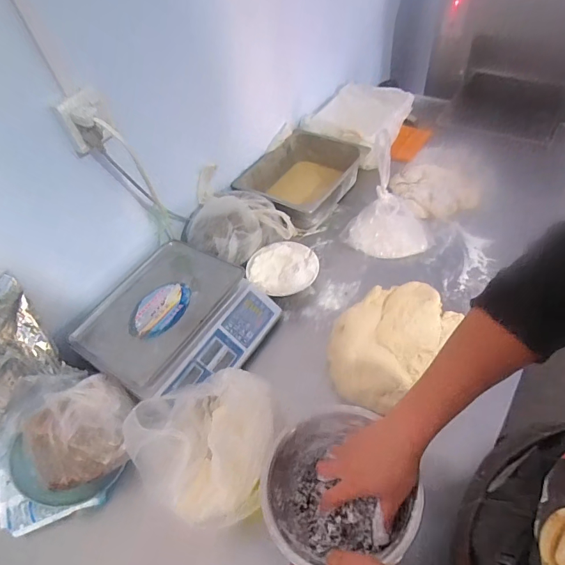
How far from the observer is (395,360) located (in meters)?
0.764

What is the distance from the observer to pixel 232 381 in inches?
26.31

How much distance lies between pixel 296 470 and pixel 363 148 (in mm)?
929

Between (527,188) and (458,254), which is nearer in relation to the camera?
(458,254)

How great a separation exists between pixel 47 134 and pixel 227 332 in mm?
526

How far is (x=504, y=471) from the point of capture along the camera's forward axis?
0.463 m

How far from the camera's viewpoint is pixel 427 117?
1378 mm

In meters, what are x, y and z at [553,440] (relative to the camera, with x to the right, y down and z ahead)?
(0.326, 0.191, 0.472)

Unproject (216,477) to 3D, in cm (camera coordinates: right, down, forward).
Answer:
(-9.8, 29.4, 58.4)

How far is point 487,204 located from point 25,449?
1212mm

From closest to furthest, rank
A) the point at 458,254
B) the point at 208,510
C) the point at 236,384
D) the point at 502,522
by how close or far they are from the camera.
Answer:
1. the point at 502,522
2. the point at 208,510
3. the point at 236,384
4. the point at 458,254

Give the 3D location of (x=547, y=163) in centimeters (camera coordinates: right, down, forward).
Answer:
(77.3, -34.3, 118.7)

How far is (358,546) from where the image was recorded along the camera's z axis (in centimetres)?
50.3

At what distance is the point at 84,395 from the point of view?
680 millimetres

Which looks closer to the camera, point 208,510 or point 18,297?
point 208,510

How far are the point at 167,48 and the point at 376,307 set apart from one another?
1095mm

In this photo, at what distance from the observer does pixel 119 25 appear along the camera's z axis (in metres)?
1.165

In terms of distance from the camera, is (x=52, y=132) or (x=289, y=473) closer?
(x=289, y=473)

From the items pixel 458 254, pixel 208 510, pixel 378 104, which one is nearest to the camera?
pixel 208 510

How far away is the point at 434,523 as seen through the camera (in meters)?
0.957

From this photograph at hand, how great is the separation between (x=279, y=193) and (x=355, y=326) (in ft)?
1.865

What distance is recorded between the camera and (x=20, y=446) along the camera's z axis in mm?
685

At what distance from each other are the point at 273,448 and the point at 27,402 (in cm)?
48.3
